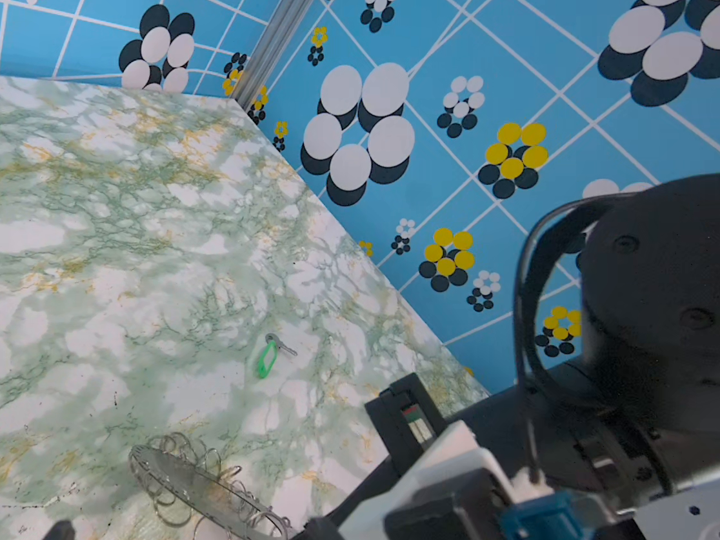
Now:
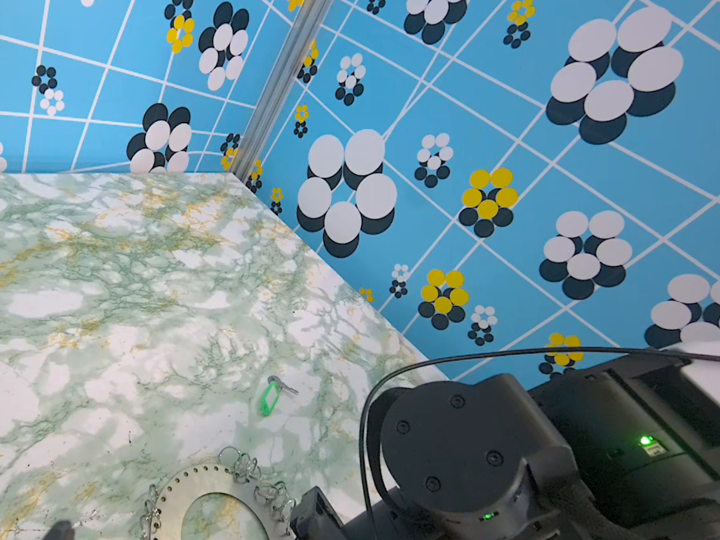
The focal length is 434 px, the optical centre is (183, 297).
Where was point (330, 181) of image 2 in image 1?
[342, 119]
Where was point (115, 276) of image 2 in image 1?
[103, 209]
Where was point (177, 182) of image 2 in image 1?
[174, 103]
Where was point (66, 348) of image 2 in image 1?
[45, 292]
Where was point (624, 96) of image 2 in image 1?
[691, 52]
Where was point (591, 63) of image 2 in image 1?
[662, 9]
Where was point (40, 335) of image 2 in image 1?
[14, 274]
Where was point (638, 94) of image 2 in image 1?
[707, 51]
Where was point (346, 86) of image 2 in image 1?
[374, 9]
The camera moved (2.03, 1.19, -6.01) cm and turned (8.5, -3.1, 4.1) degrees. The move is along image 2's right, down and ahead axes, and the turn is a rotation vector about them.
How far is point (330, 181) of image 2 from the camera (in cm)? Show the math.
In image 1: (342, 119)
Lens distortion: small, but non-square pixels can throw off triangulation
Depth: about 86.8 cm
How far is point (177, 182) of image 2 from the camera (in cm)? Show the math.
In image 1: (174, 103)
Lens distortion: small, but non-square pixels can throw off triangulation
Depth: about 84.0 cm
